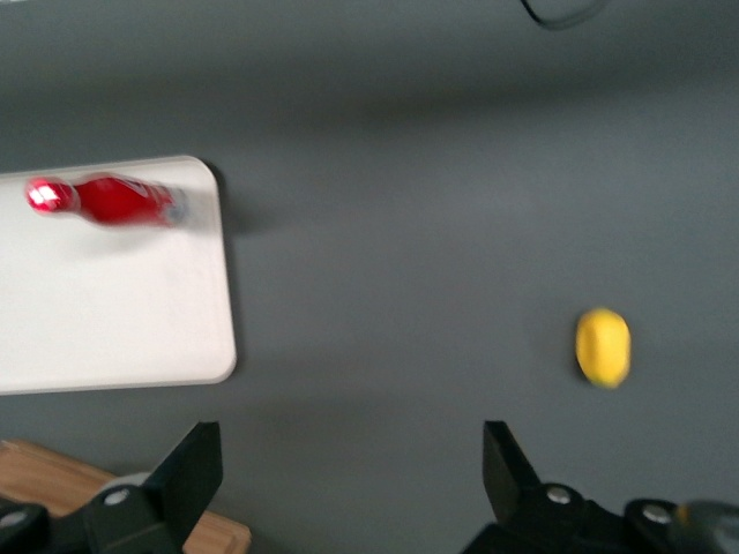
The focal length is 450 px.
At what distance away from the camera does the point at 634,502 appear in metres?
0.09

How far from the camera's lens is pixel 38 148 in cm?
53.0

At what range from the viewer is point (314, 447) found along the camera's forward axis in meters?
0.55

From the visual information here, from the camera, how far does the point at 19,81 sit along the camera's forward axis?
1.722ft

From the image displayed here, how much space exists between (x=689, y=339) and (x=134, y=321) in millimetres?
663

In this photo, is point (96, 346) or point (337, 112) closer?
point (337, 112)

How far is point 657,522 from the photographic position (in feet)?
0.28

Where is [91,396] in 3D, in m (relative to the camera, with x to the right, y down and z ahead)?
(-0.356, 0.150, 0.554)

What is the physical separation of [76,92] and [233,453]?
474 mm

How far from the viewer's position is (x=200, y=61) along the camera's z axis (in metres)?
0.51

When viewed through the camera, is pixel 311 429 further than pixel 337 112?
Yes

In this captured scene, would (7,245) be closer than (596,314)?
No

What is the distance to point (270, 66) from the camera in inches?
20.06

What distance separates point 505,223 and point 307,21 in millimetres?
323

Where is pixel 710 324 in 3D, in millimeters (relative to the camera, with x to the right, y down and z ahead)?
(389, 55, 511)

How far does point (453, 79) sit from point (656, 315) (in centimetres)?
36.0

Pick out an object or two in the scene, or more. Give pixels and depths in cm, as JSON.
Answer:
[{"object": "tray", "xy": [104, 312], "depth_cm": 54.3}]

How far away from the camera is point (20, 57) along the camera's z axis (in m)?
0.52
